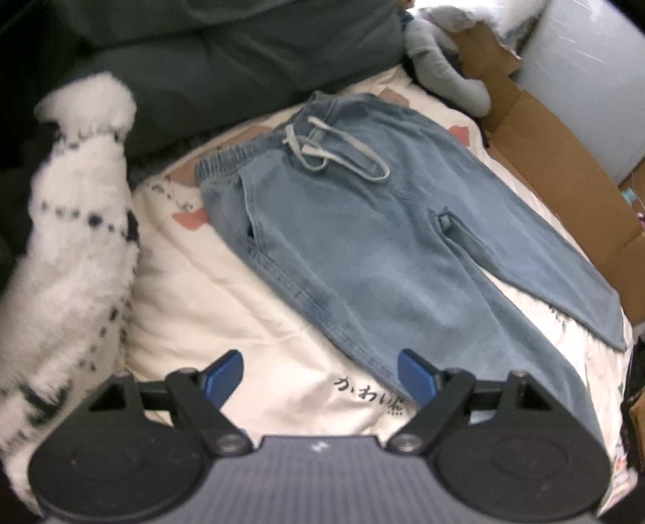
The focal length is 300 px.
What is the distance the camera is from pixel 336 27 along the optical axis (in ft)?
1.32

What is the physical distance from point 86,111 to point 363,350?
394 mm

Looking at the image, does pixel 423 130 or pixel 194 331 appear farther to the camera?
pixel 423 130

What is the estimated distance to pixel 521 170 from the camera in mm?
694

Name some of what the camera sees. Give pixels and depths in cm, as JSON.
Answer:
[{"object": "cream cover", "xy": [226, 290], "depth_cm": 32.2}, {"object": "jeans", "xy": [363, 250], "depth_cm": 37.7}, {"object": "cream bedspread", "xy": [242, 323], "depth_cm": 31.0}]

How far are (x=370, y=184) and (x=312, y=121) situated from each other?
0.15 meters

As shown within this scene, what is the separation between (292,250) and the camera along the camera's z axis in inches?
13.64

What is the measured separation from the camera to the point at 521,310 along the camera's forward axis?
425mm

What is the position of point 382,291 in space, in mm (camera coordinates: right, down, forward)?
(78, 11, 355)

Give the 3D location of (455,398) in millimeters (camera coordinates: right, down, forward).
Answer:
(41, 35, 78)

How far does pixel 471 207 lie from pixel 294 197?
32.2cm

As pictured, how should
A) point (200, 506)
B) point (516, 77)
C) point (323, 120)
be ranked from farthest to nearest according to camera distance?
point (516, 77) → point (323, 120) → point (200, 506)

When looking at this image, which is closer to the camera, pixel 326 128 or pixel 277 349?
pixel 277 349

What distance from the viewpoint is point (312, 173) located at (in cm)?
41.7

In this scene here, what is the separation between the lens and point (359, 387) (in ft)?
0.99

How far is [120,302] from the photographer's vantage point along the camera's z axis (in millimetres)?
219

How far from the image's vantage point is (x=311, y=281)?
33.5 cm

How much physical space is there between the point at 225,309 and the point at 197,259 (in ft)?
0.23
